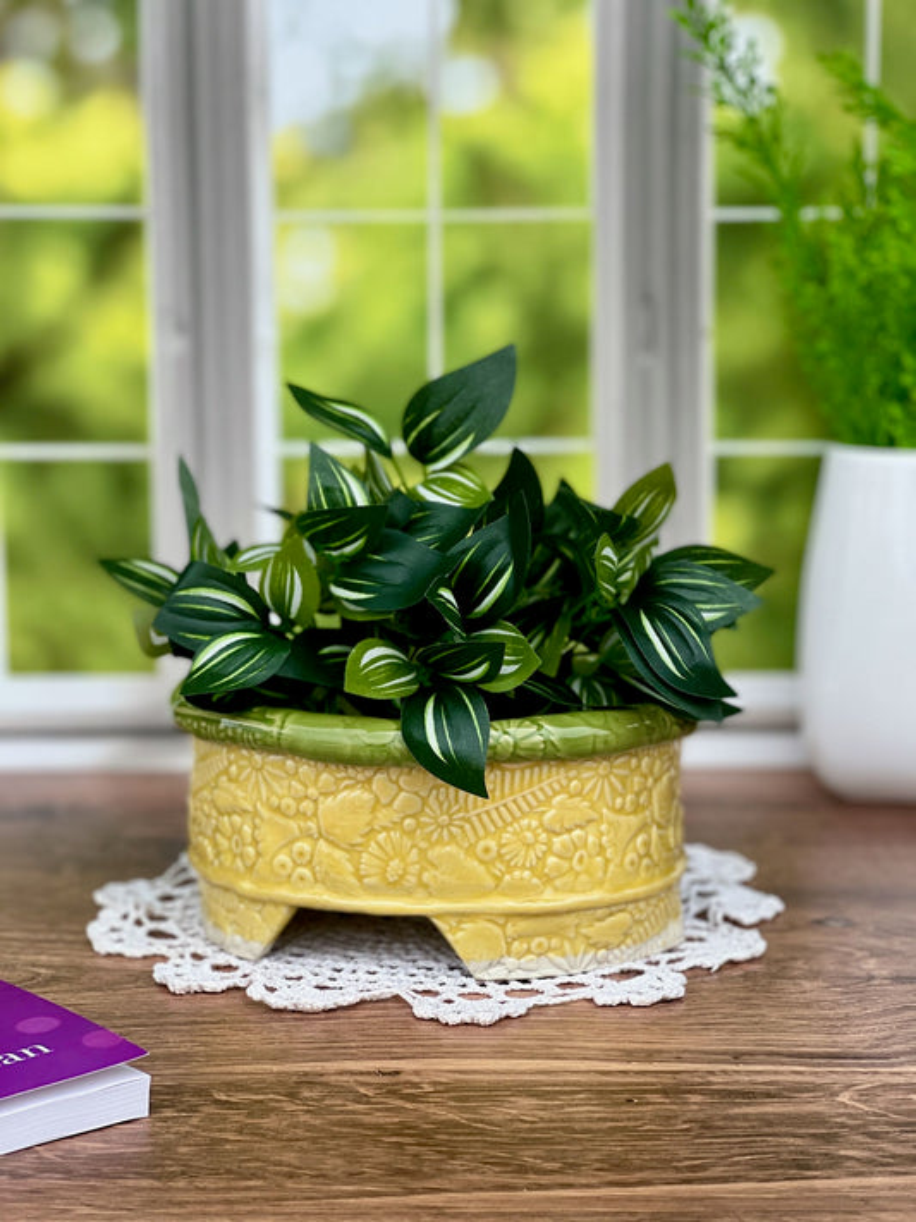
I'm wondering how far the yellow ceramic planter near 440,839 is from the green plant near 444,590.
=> 9.5 centimeters.
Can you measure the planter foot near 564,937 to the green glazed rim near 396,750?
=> 10.4 centimeters.
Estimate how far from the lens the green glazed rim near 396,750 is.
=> 93.8 centimeters.
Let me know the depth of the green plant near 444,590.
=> 94.1 centimeters.
